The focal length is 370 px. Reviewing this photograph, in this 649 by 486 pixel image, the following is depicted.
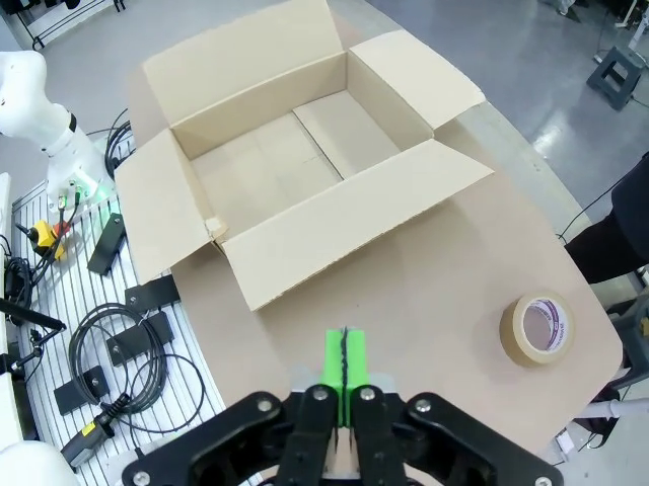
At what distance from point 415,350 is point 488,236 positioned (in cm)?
22.5

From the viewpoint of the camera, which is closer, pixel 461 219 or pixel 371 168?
pixel 371 168

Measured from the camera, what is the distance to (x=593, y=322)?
18.81 inches

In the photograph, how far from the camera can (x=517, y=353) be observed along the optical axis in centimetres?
44.6

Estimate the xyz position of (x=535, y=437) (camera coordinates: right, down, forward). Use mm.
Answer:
(309, 271, 417)

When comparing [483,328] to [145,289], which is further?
[145,289]

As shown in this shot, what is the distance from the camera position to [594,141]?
1743 millimetres

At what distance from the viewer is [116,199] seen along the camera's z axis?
79.2cm

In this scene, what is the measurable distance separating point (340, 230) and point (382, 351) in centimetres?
18.9

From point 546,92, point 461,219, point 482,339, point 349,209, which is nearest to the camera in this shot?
point 349,209

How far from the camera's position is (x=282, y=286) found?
38.5 cm

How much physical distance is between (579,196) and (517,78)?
93.6 cm

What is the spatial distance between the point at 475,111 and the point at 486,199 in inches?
60.47

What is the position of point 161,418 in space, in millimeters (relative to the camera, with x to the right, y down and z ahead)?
(-311, 317, 591)

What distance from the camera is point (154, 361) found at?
62.5 cm

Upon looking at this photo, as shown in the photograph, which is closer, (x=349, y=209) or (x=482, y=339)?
(x=349, y=209)

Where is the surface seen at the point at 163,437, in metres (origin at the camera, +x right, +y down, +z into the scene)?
(-0.304, 0.350, 0.574)

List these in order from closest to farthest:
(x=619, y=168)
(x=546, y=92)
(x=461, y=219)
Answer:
(x=461, y=219)
(x=619, y=168)
(x=546, y=92)

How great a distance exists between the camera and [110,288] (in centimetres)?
69.9

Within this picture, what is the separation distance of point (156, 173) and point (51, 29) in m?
3.96

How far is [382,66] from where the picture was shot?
0.56 m

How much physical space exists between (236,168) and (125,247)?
0.35m

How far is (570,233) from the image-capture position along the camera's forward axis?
149.9 centimetres
